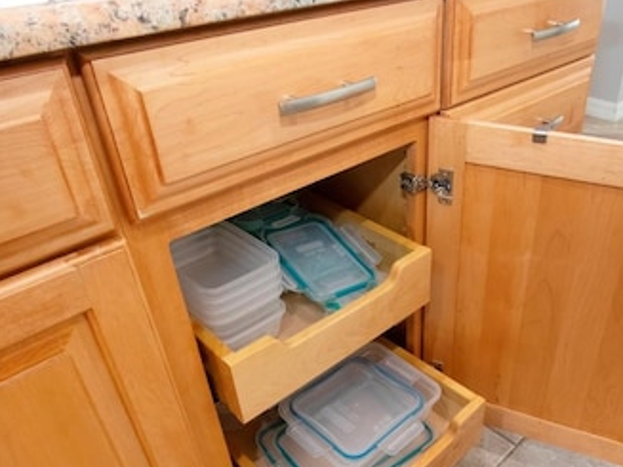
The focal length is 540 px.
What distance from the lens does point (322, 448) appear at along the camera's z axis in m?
0.86

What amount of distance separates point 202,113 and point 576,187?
49 cm

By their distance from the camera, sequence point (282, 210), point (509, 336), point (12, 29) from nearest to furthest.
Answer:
point (12, 29) → point (509, 336) → point (282, 210)

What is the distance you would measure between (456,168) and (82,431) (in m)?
0.57

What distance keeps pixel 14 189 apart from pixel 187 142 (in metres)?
0.15

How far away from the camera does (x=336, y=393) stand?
0.98m

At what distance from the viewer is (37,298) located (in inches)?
20.7

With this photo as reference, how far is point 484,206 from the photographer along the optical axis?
2.59 feet

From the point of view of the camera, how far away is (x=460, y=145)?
0.77 metres

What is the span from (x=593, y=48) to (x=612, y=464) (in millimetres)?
807

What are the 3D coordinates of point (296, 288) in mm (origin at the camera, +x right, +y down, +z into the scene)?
(-18, 92, 896)

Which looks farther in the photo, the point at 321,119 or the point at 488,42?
the point at 488,42

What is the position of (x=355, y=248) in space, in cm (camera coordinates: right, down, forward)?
(8, 3, 95)

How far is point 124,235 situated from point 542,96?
2.37ft

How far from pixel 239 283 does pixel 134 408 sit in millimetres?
234

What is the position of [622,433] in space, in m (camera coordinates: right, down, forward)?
(0.53, 0.34, 0.84)

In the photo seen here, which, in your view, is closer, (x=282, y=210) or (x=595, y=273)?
(x=595, y=273)

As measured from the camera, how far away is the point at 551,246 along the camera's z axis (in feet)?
2.48

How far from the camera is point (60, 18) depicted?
456 millimetres

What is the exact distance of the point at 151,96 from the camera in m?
0.52

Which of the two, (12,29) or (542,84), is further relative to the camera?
(542,84)

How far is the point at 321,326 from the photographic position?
0.75m

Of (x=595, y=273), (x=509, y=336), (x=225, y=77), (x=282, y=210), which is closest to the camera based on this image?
(x=225, y=77)
